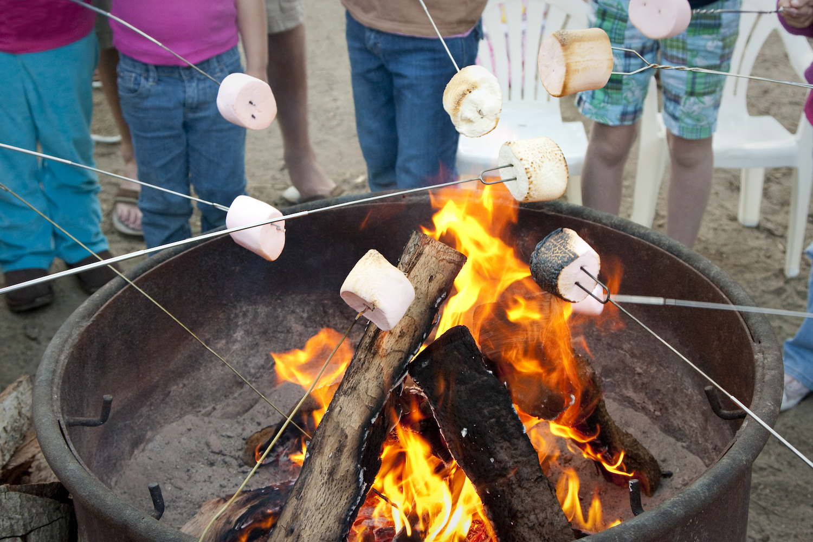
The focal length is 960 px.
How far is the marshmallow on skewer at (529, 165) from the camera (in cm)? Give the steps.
Opposite edges: (499, 170), (567, 170)
True size ≈ 4.9 cm
Apparent size = 567 - 499 = 68 px
Distance from the camera = focal length * true size / apparent size = 960 * 4.9 / 68 = 69.2 cm
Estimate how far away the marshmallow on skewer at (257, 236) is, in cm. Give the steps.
Opposite edges: (227, 213), (284, 244)
True size ≈ 4.7 cm
Apparent size = sqrt((284 - 227)^2 + (244 - 213)^2) = 65 px
Distance from the camera = focal length * true size / apparent size = 960 * 4.7 / 65 = 69.4 cm
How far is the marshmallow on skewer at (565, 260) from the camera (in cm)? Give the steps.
Opposite edges: (541, 240), (593, 290)
True size ≈ 5.1 cm
Apparent size = sqrt((593 - 541)^2 + (290 - 240)^2) = 72 px
Distance from the camera = focal length * true size / apparent size = 960 * 5.1 / 72 = 68.0 cm
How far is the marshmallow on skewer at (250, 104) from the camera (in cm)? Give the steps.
Opposite edges: (216, 100), (275, 101)
True size ≈ 4.5 cm
Apparent size = sqrt((275 - 216)^2 + (101 - 100)^2) = 59 px
Distance from the camera = focal length * true size / apparent size = 960 * 4.5 / 59 = 73.2 cm
